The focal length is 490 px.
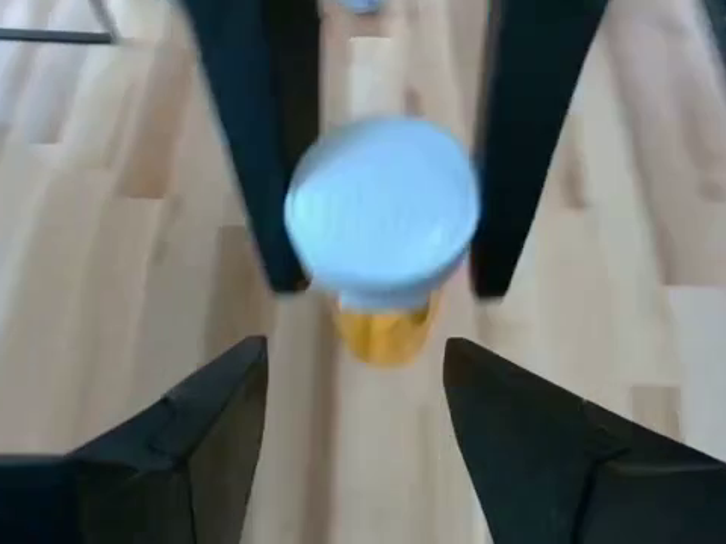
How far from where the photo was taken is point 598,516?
62mm

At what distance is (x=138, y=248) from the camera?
1.068 feet

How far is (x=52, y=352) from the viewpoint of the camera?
29.1cm

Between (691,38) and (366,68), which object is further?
(691,38)

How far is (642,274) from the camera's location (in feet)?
1.153

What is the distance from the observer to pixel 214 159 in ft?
1.182

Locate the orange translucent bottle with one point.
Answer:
[386,333]

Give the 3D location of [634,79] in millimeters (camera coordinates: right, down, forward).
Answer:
(225, -161, 427)

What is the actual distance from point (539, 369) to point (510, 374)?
0.810 ft

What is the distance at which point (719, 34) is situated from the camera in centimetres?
45.6

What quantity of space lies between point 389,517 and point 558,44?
26.6 centimetres

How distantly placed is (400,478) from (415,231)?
0.798 ft

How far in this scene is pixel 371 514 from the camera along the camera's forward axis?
27.4cm

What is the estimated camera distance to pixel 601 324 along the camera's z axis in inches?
13.14

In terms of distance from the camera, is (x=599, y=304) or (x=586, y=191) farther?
(x=586, y=191)

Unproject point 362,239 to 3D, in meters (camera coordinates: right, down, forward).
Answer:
(0.000, -0.005, 0.075)

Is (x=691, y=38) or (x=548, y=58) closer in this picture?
(x=548, y=58)

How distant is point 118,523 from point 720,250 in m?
0.426
